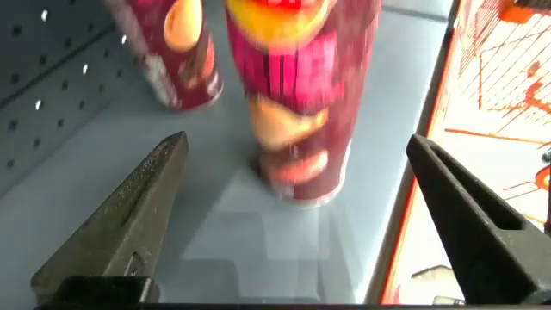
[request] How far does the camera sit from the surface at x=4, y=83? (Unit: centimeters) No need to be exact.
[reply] It's about 20cm away.
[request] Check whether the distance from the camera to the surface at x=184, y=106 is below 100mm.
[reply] no
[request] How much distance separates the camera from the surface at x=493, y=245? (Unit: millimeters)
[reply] Roughly 74mm.
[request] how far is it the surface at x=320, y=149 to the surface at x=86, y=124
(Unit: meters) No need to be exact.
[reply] Around 0.24m.
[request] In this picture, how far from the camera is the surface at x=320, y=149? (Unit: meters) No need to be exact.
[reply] Looks like 0.16m.
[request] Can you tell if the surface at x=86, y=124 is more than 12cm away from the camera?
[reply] yes
